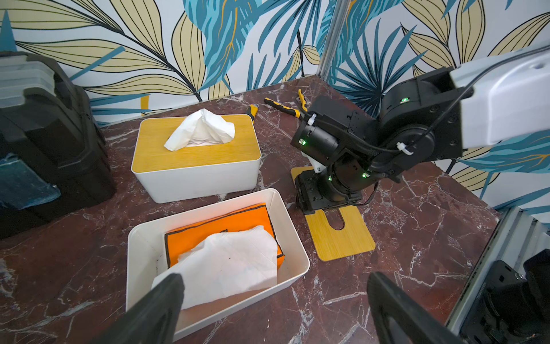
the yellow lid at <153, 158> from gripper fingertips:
309 millimeters
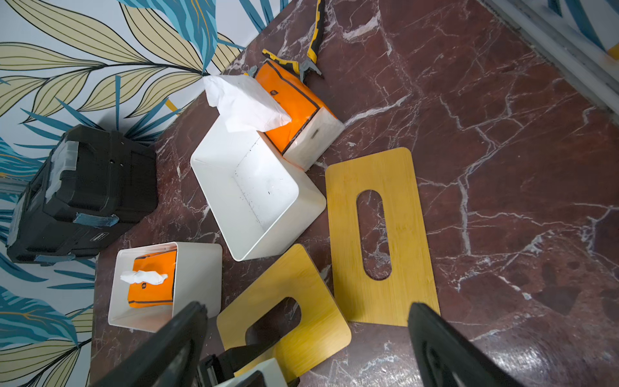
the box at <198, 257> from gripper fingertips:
350 millimeters
